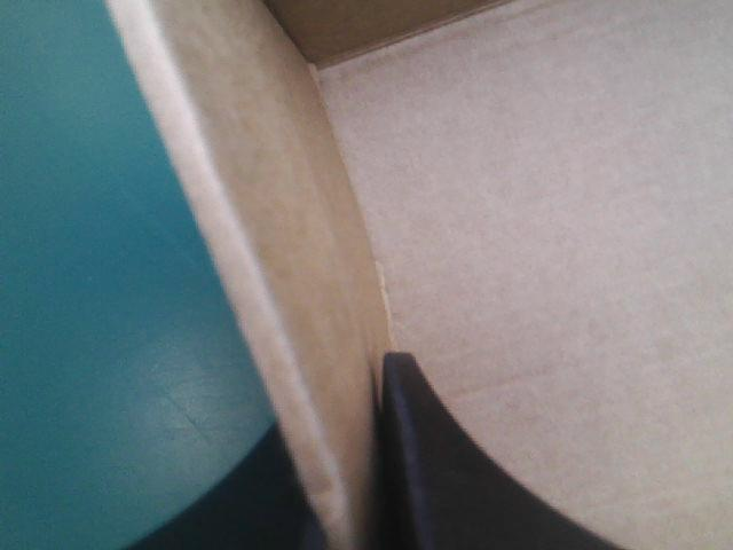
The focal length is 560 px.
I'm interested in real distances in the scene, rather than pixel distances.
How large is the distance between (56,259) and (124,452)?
0.079 m

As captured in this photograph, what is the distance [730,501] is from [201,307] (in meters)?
0.192

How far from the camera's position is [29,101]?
215 mm

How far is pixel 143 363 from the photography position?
217 mm

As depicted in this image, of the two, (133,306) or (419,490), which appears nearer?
(419,490)

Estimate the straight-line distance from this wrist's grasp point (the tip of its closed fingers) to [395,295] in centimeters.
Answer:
7.3

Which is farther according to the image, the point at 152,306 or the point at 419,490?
the point at 152,306

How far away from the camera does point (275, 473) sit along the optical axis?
75mm

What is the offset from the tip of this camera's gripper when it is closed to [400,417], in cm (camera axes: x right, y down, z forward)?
(0.4, -0.4, -3.0)

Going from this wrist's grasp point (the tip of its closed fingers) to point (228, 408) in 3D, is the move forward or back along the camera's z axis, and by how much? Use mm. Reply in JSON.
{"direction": "forward", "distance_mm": 93}

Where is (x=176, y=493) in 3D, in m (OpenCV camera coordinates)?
(-0.071, 0.094, 0.219)

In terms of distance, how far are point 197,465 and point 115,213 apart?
10.0 centimetres

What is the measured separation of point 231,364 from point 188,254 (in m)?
0.044

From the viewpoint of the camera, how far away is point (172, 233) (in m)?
0.211

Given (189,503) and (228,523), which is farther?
(189,503)

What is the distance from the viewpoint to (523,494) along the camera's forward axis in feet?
0.229

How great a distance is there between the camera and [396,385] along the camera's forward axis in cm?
10.0

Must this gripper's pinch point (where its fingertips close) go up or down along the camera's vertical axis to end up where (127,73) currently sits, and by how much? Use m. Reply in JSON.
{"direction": "up", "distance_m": 0.095}

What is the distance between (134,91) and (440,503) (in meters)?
0.190

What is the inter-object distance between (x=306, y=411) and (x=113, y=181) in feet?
0.539

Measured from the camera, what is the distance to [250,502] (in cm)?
6.8

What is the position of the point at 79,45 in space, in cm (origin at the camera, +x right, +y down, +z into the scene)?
(-10.4, -7.4, 21.0)

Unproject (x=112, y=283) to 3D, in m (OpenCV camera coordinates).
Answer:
(-0.094, 0.014, 0.216)

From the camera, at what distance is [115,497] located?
0.732 ft

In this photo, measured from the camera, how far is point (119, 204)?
0.213 metres
